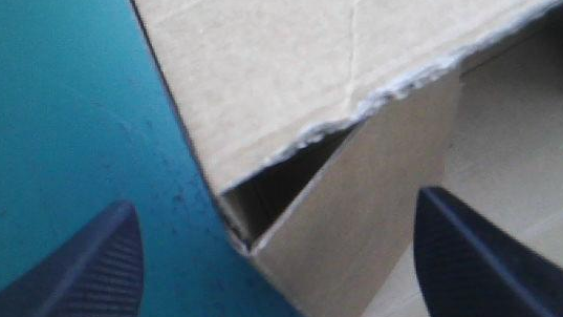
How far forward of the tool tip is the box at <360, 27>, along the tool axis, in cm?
3.1 cm along the approach axis.
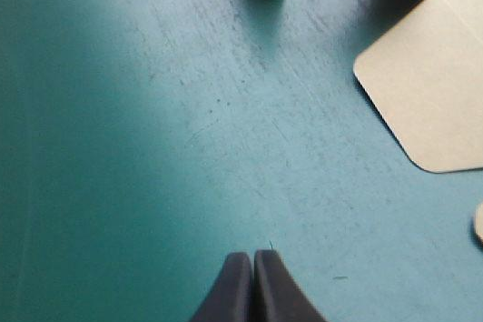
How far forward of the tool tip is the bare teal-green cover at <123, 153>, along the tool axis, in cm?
26.3 cm along the approach axis.
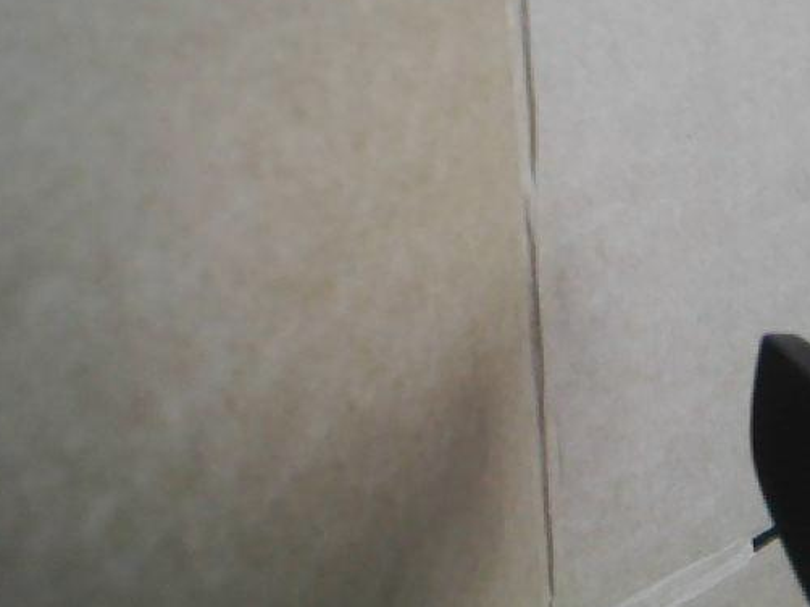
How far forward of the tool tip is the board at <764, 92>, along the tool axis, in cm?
6.2 cm along the approach axis.
